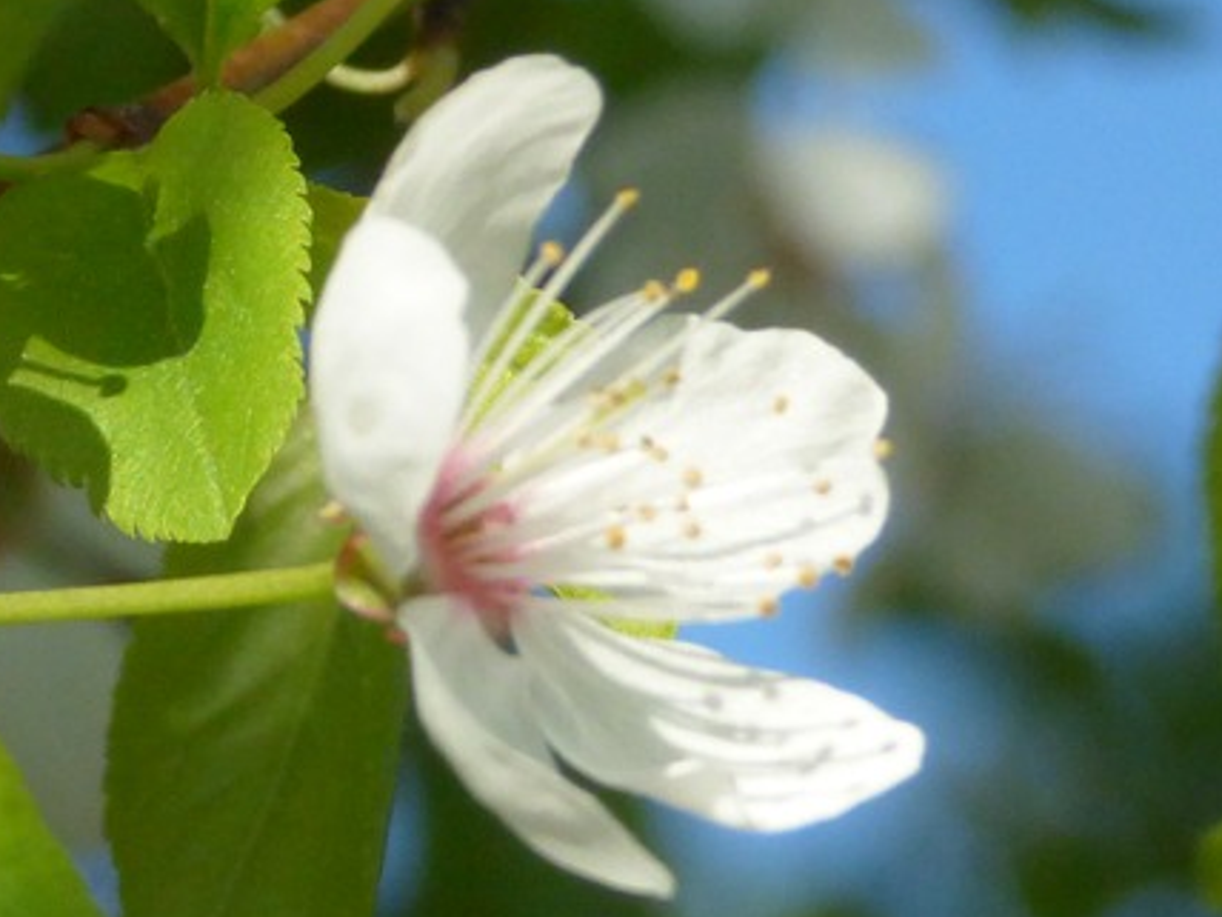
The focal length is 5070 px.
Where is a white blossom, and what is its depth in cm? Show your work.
Pixel: (589, 495)
Edge pixels: (421, 124), (740, 827)
Size in pixels = √((740 - 421)² + (827 - 124)²) = 772 px
Real size ≈ 2.3 cm
Distance = focal length · real size / size in pixels = 5070 · 2.3 / 772 = 15.1 cm
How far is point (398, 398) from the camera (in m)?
0.14
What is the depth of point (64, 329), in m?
0.15
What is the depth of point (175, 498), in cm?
14.2
